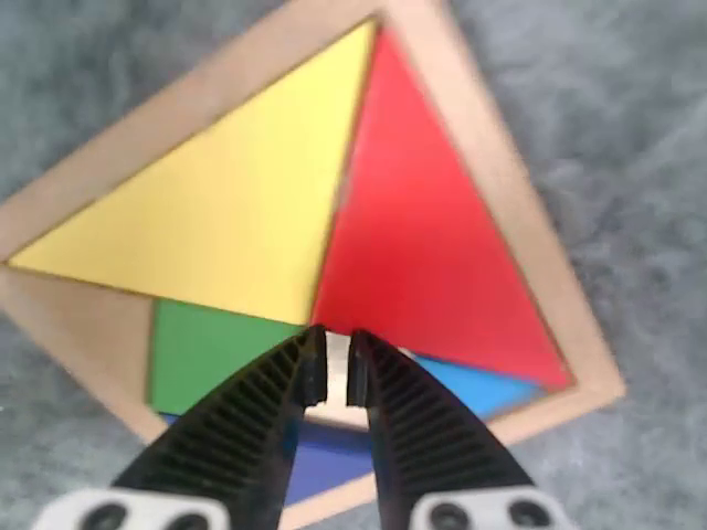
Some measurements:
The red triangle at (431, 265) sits 11.5 cm from the camera.
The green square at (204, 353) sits 12.4 cm from the camera.
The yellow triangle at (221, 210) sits 10.8 cm from the camera.
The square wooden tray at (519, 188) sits 10.7 cm from the camera.
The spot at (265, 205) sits 10.8 cm from the camera.
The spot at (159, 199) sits 10.7 cm from the camera.
